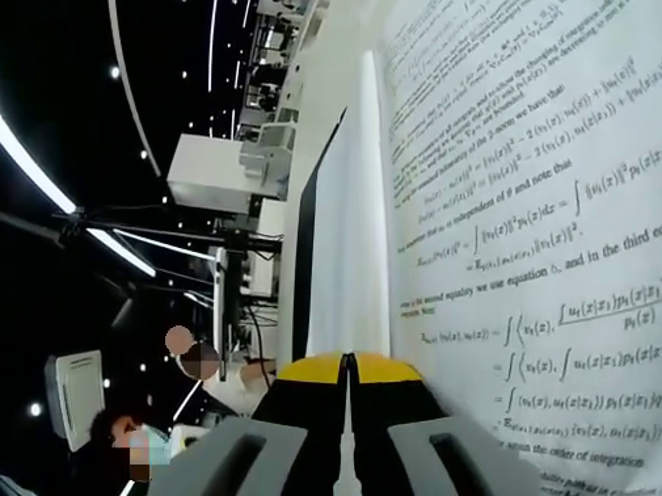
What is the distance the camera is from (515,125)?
0.06m

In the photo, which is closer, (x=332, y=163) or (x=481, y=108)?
(x=481, y=108)

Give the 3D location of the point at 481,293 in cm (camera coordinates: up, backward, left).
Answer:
(-1.3, -6.6, -4.1)

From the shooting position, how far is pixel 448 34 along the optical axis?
82mm

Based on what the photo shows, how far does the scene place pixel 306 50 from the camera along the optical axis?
2.04 m

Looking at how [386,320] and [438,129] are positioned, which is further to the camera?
[386,320]

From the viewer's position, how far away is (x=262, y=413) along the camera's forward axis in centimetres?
6.9

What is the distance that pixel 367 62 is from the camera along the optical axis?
17.1 centimetres

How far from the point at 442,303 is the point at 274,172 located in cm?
395.8

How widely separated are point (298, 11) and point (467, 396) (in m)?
6.07

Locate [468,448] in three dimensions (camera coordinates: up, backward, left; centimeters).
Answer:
(-5.0, -4.8, -3.3)

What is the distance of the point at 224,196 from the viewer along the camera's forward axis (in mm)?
4303

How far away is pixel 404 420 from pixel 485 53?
0.12m

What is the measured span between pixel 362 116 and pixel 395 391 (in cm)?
15.9

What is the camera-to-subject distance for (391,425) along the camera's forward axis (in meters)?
0.06

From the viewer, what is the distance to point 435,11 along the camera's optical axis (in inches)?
3.51

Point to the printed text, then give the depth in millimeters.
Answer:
(540, 215), 50 millimeters

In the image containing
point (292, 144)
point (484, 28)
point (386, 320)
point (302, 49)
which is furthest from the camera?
point (292, 144)
